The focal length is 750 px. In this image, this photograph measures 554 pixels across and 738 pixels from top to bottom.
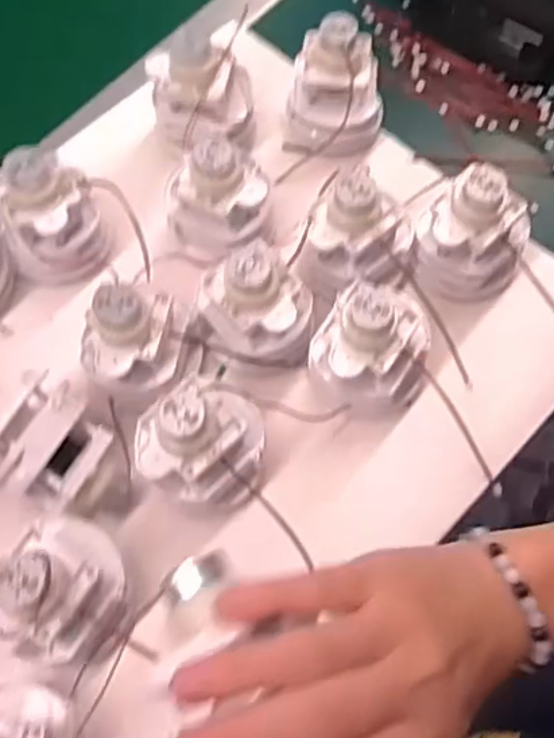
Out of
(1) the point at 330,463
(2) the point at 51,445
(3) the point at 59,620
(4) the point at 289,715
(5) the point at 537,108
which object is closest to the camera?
(4) the point at 289,715

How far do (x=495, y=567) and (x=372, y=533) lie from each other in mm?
168

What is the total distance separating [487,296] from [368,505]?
157 millimetres

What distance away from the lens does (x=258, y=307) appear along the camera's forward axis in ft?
1.388

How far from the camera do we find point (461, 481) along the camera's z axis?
1.469 ft

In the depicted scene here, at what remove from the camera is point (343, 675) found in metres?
0.224

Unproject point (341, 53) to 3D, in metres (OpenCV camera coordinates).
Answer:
(0.041, -0.201, 0.471)

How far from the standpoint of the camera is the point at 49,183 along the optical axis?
0.450 m

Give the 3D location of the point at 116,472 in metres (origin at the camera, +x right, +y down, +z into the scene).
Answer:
(-0.090, 0.058, 0.433)

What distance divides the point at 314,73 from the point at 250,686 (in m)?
0.394

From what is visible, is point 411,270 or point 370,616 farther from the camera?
point 411,270

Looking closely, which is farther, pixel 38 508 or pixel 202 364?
pixel 202 364

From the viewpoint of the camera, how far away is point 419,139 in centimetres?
54.5

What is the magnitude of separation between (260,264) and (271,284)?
14 millimetres

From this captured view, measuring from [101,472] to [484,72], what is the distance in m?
0.397

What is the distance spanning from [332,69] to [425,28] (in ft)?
0.455

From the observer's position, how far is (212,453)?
39.9cm

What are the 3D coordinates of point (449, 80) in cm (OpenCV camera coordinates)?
(12.9, -21.6, 55.3)

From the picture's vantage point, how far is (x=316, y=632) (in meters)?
0.228

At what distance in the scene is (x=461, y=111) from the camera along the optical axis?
0.547m

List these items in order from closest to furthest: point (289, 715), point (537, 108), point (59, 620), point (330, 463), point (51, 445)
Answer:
point (289, 715) → point (59, 620) → point (51, 445) → point (330, 463) → point (537, 108)

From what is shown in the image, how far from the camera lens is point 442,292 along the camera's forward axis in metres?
0.490
